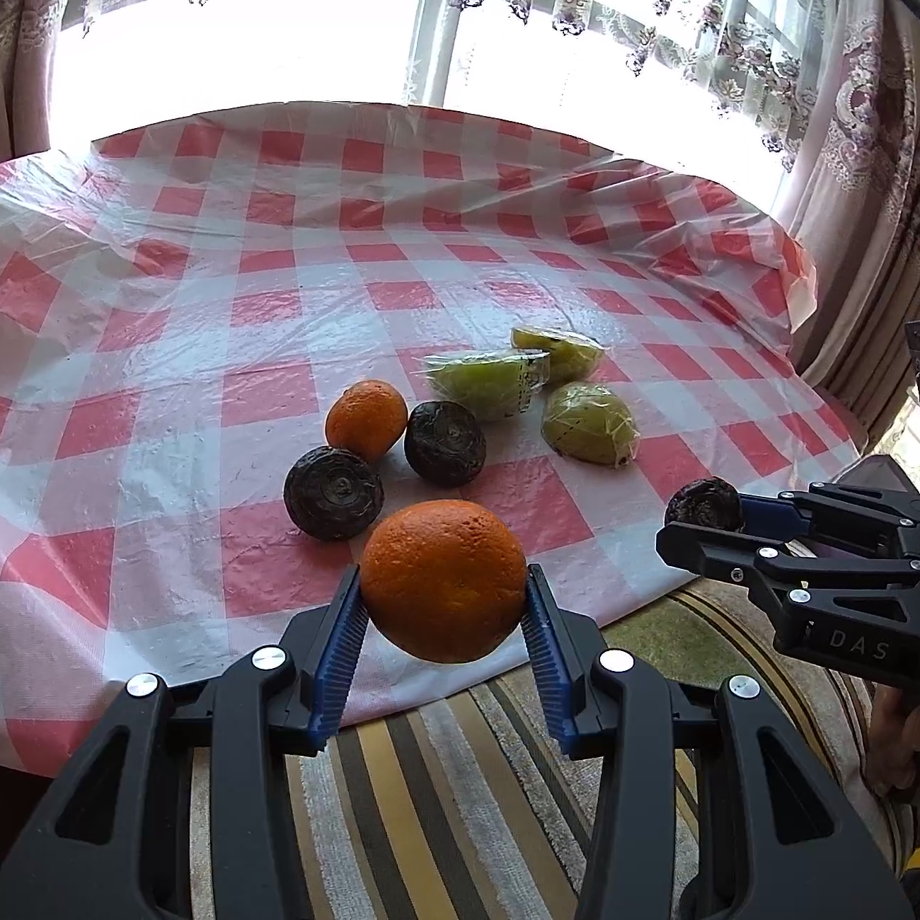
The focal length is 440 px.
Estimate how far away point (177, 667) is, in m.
0.130
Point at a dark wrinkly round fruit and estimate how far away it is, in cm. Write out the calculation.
Pixel: (335, 493)
Edge pixels: (299, 527), (365, 461)
Apparent size = √((365 − 299)² + (527 − 461)²) = 93 px
Physical size ≈ 3.9 cm
Depth = focal length × physical size ÷ apparent size = 440 × 3.9 ÷ 93 = 18.5 cm
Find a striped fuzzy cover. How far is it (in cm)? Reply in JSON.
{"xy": [449, 809], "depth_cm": 10.2}
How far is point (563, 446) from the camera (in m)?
0.239
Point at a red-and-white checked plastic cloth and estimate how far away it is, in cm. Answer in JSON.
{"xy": [150, 318], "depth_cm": 28.2}
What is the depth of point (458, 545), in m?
0.101
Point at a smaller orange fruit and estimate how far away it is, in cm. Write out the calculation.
Pixel: (366, 420)
Edge pixels: (334, 403), (402, 432)
Apparent size = √((402 − 334)² + (432 − 403)²) = 74 px
Physical size ≈ 3.3 cm
Depth = focal length × physical size ÷ apparent size = 440 × 3.3 ÷ 74 = 19.6 cm
